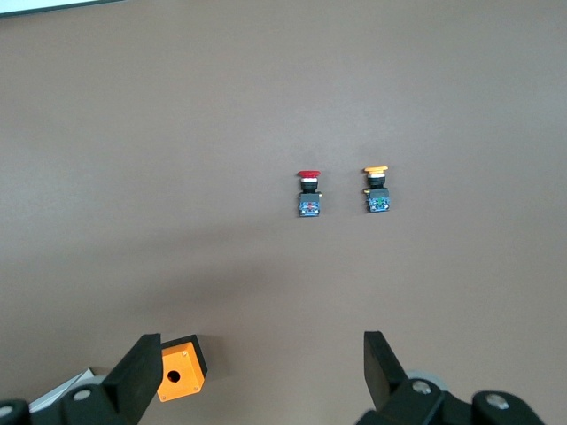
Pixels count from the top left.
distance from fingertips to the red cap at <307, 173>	44.0 cm
